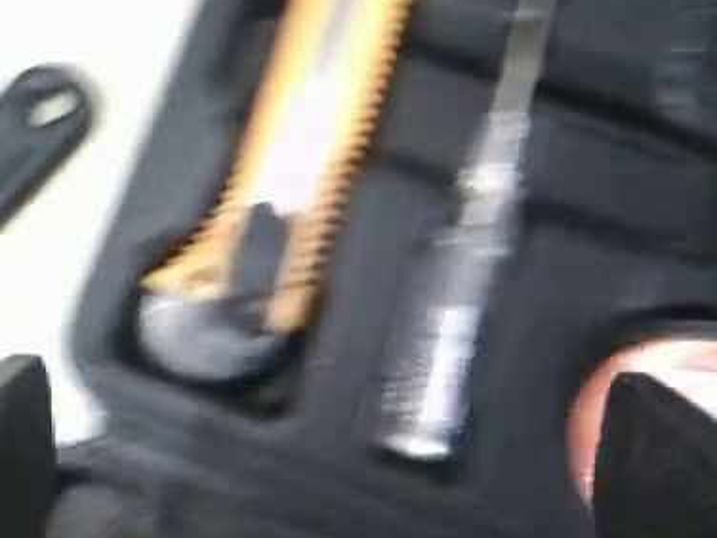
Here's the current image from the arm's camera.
The point at 696,88 — depth? Reply in plain English.
The distance from the camera to the point at 696,88 comes out to 0.239 metres.
Compute the depth of the point at 712,525 in camera coordinates. Reply in plain English.
The picture puts the point at 712,525 at a depth of 0.093 metres.
Give me the range from the camera to the tester screwdriver @ 468,235. Reply in plain English.
Along the camera's viewing axis, the tester screwdriver @ 468,235 is 0.222 metres out.
From where this photo was taken, how far away is the orange utility knife @ 306,102? Reply in plain English.
The estimated depth of the orange utility knife @ 306,102 from the camera is 0.230 metres.
